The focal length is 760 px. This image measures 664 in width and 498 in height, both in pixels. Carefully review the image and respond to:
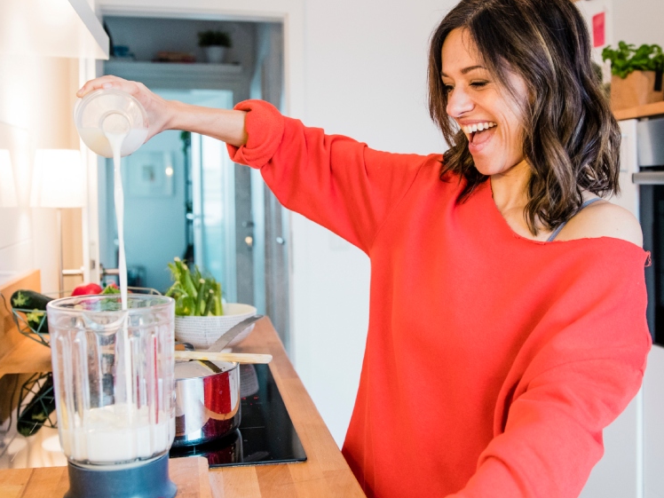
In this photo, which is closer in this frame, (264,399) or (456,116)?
(456,116)

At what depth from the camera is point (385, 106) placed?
10.7 ft

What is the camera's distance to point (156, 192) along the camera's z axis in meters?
5.77

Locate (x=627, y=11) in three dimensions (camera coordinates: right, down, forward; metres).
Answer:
(1.01, -0.82, 2.56)

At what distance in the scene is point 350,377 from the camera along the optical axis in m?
3.32

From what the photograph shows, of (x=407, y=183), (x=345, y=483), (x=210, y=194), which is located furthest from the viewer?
(x=210, y=194)

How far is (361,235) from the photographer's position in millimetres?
1340

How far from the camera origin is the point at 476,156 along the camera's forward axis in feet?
3.74

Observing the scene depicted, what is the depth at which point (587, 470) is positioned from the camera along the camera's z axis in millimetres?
731

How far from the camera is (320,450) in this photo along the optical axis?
1152 millimetres

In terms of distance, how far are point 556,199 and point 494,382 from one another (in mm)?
267

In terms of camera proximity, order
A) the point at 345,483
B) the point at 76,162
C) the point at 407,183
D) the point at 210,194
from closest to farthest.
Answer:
1. the point at 345,483
2. the point at 407,183
3. the point at 76,162
4. the point at 210,194

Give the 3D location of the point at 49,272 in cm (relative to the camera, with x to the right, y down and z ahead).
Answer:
(-87, 7, 240)

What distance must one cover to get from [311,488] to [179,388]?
245 millimetres

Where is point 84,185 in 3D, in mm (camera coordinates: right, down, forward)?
(-677, -173, 2124)

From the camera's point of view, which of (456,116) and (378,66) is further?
(378,66)

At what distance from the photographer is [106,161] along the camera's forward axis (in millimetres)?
3730

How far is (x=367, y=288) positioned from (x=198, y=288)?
4.89 feet

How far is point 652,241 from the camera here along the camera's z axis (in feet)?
7.05

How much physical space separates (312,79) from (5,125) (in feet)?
5.20

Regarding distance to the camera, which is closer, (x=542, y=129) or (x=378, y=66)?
(x=542, y=129)

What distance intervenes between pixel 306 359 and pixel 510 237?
90.7 inches

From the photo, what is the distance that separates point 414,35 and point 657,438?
198 centimetres
